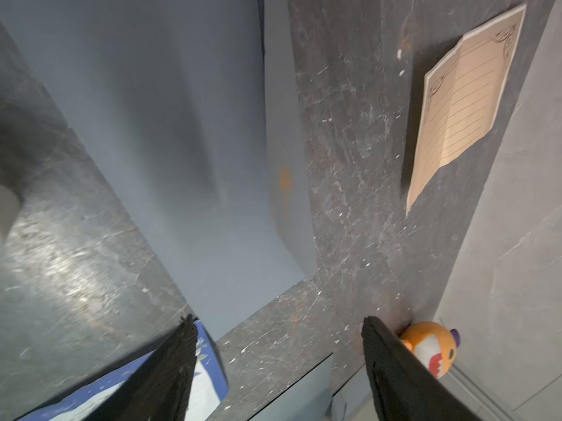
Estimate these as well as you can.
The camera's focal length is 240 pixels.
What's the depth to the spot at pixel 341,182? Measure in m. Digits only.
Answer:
0.199
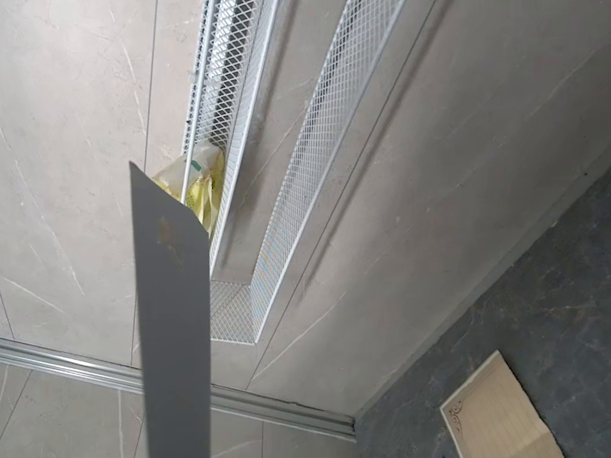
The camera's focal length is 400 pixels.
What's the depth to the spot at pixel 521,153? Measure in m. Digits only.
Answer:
0.511
